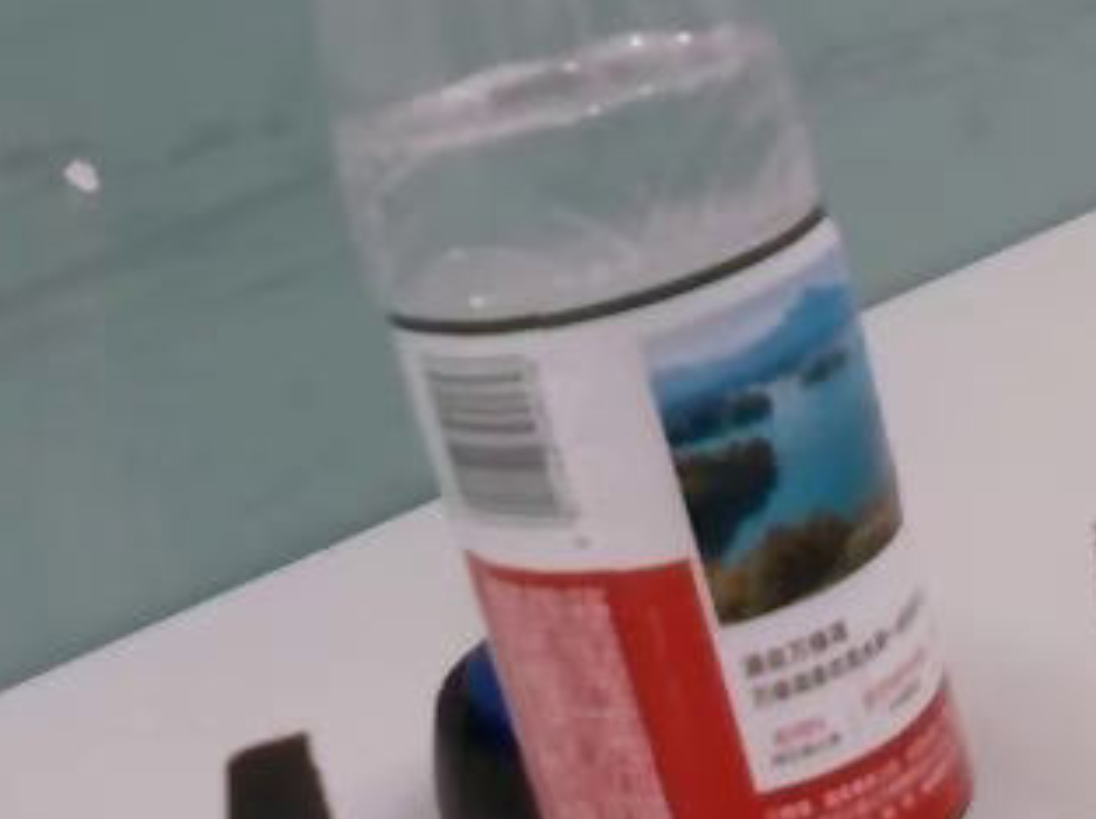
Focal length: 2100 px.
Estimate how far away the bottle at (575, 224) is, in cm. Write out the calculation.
Actual size: about 6.2 cm
Endpoints: (374, 287), (809, 152)
Size in pixels = sqrt((809 - 374)^2 + (287 - 152)^2) = 455 px
Depth = focal length * actual size / size in pixels = 2100 * 6.2 / 455 = 28.6 cm
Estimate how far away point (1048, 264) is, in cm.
66.2
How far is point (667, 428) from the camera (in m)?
0.278
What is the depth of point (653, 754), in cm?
29.1
